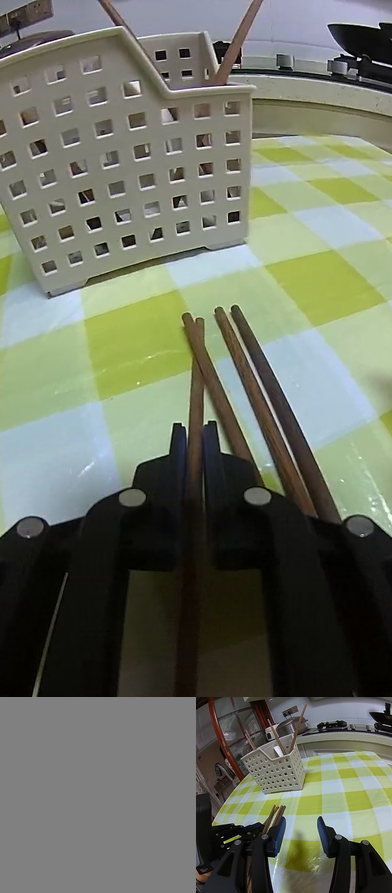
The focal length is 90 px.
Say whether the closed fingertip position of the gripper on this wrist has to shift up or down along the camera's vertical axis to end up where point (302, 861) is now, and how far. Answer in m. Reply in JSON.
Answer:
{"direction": "down", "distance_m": 0.071}

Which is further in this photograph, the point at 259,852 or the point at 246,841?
the point at 246,841

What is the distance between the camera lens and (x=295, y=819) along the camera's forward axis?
0.19m

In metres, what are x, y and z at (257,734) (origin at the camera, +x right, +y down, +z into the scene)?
(-0.592, -0.942, 1.156)

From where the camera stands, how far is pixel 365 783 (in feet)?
0.63

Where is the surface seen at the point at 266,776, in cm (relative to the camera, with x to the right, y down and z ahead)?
(-7.8, -5.2, 25.4)

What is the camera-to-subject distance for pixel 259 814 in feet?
0.82

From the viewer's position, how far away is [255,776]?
26.8 centimetres

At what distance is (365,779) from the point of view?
203 mm

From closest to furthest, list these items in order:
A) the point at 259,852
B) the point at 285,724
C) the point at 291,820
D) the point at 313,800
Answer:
the point at 259,852, the point at 291,820, the point at 313,800, the point at 285,724

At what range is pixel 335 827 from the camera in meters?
0.15

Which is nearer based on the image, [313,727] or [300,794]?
[300,794]

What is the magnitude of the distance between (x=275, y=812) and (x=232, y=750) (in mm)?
1225

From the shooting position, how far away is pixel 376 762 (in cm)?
23.6

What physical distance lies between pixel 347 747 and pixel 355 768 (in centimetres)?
23.0

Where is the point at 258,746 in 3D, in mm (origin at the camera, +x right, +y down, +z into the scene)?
(-571, -746, 1235)

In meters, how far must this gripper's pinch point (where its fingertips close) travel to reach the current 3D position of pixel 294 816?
0.07

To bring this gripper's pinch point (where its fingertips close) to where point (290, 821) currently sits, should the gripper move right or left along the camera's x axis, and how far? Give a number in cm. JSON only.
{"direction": "left", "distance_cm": 2.0}

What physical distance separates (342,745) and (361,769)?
0.805 feet

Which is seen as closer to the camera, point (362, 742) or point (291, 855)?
point (291, 855)

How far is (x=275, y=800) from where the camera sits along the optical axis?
26.9 cm

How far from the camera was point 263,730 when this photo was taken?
115.9 cm

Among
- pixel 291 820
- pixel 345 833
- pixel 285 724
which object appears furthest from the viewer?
pixel 285 724

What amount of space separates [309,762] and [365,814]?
315mm

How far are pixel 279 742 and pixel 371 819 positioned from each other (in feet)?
0.97

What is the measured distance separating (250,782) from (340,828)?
0.48m

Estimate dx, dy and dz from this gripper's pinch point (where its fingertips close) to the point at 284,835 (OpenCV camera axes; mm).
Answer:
(-31, 42, 46)
